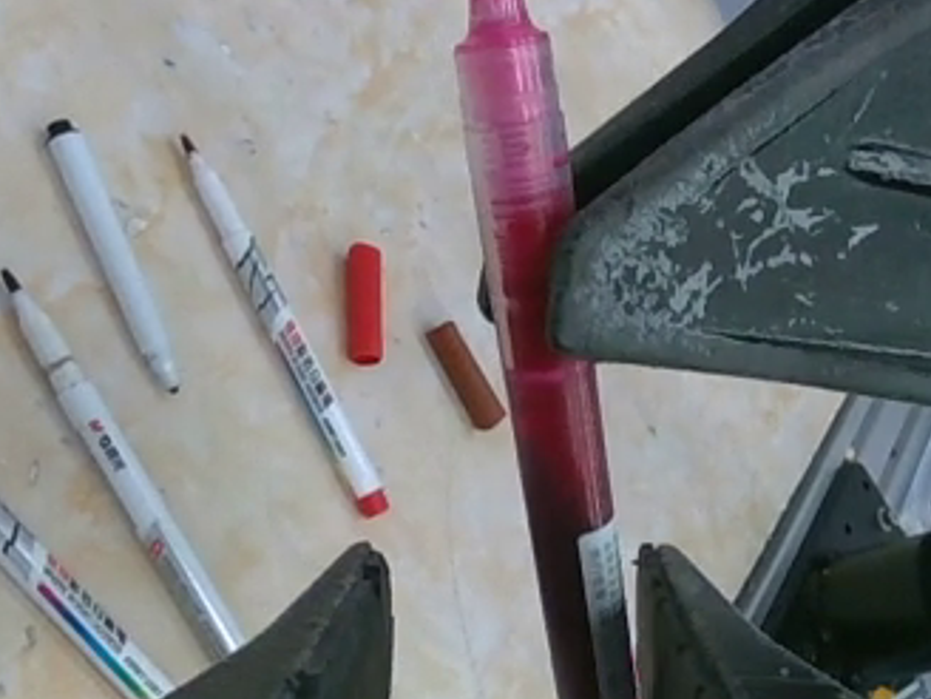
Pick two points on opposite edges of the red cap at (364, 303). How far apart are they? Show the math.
Actual size ~ 4.4 cm
Opposite edges: (364, 242), (364, 365)
Apparent size = 365 - 242 = 123 px
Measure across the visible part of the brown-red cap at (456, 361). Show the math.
Actual size ~ 4.4 cm
Opposite edges: (435, 324), (495, 428)
Apparent size = sqrt((495 - 435)**2 + (428 - 324)**2) = 120 px
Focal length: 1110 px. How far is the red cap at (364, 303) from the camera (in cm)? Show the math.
Distance from the camera = focal length * actual size / apparent size = 1110 * 4.4 / 123 = 39.7 cm
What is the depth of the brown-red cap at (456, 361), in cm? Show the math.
Distance from the camera = focal length * actual size / apparent size = 1110 * 4.4 / 120 = 40.7 cm
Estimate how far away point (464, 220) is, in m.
0.443
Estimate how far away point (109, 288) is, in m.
0.321
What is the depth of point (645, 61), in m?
0.586
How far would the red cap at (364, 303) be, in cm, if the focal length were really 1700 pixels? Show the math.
Distance from the camera = focal length * actual size / apparent size = 1700 * 4.4 / 123 = 60.8 cm
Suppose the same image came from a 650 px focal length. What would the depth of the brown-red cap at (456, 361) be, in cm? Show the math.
Distance from the camera = focal length * actual size / apparent size = 650 * 4.4 / 120 = 23.8 cm
